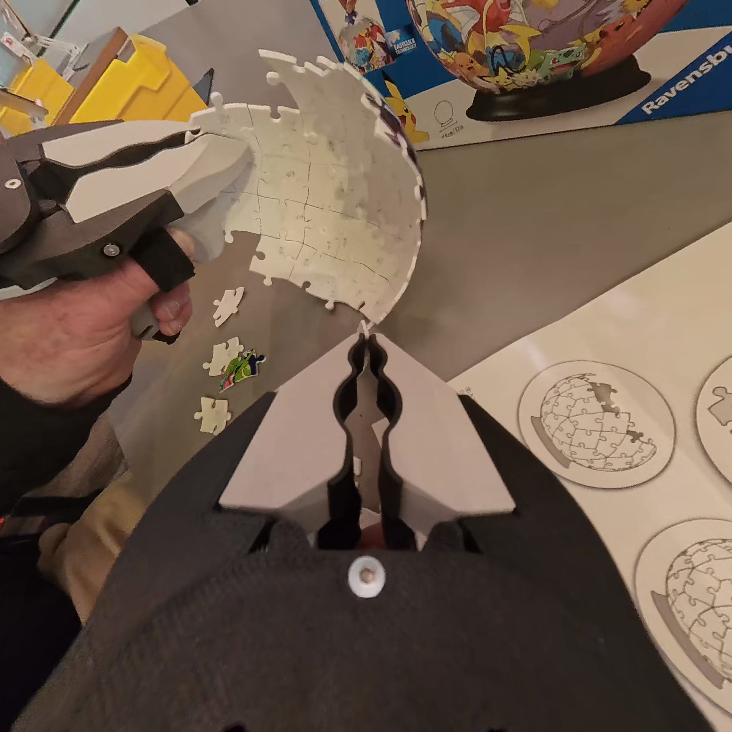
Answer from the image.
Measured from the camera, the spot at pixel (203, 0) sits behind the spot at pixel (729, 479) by 662 millimetres.
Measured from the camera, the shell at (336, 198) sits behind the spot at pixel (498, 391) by 37 millimetres.
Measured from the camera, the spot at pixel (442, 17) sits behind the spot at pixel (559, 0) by 20 millimetres.
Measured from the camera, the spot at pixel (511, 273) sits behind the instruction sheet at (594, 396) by 34 millimetres.
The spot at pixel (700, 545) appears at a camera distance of 99 millimetres.
